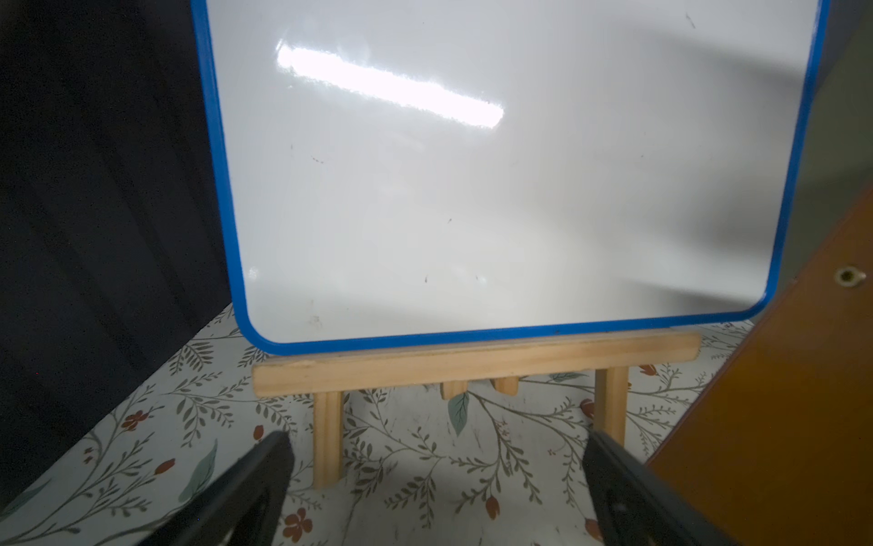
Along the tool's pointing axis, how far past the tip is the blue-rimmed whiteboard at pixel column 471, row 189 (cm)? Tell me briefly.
About 8.4 centimetres along the axis.
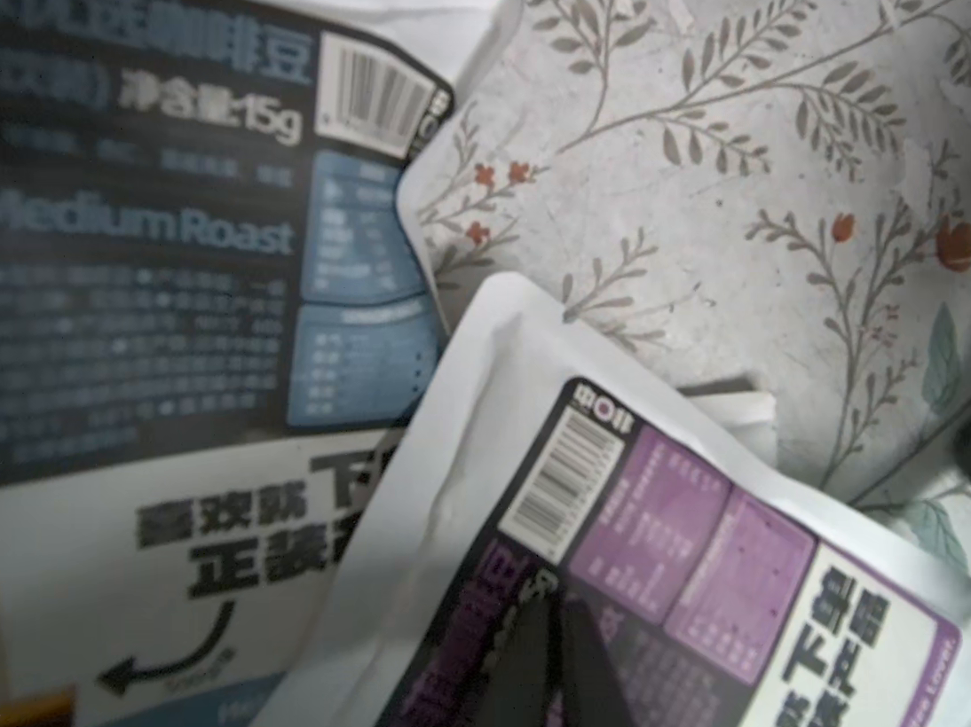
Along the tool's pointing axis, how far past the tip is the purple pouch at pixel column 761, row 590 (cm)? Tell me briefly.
About 0.8 centimetres along the axis.
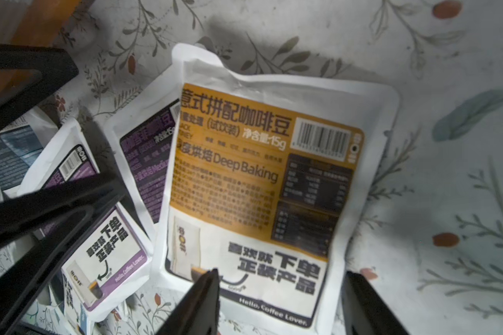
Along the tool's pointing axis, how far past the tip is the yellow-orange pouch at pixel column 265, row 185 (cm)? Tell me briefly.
About 2.6 centimetres along the axis.
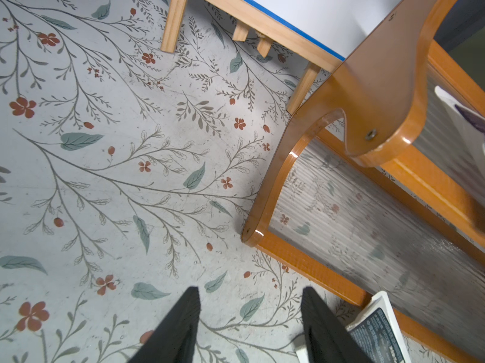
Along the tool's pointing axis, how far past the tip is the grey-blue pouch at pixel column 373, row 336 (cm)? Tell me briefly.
About 5.9 centimetres along the axis.
